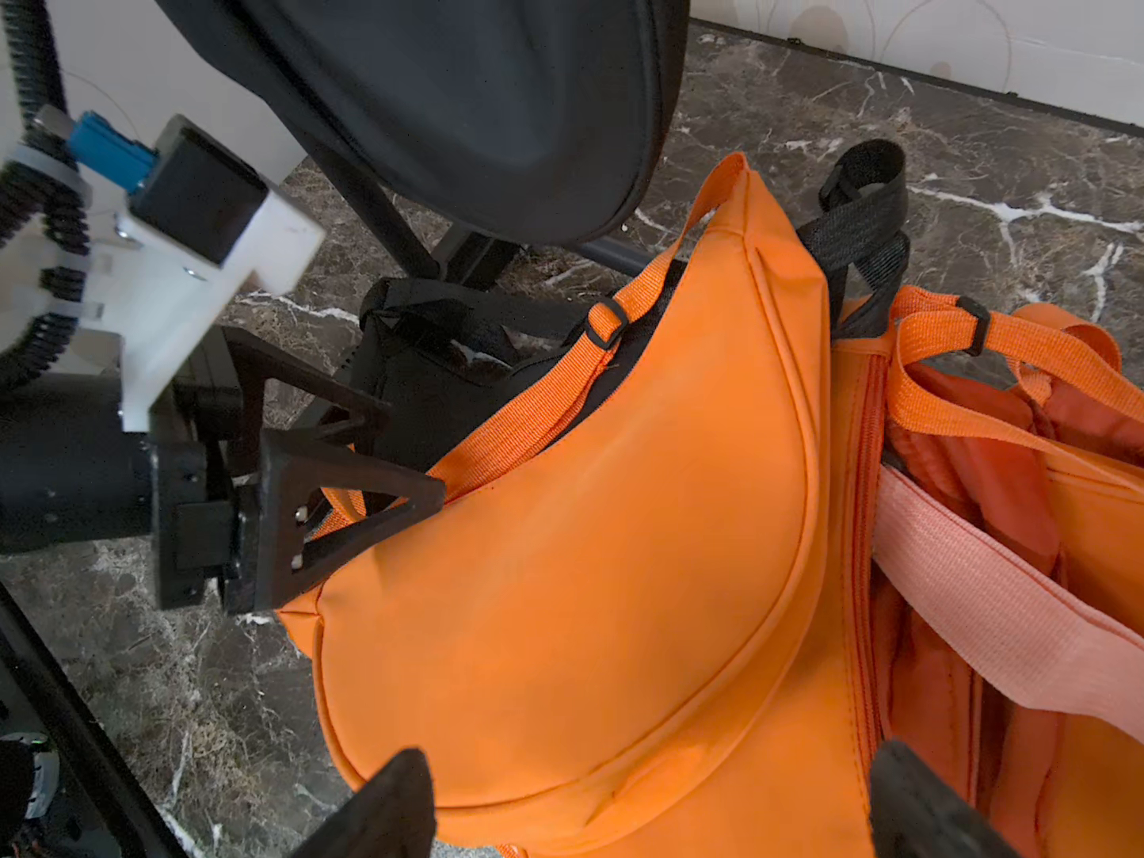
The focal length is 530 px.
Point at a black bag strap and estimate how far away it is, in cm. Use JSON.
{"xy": [856, 235], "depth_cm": 23.3}
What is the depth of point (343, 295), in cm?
45.6
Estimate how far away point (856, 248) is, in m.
0.24
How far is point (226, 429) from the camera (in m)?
0.20
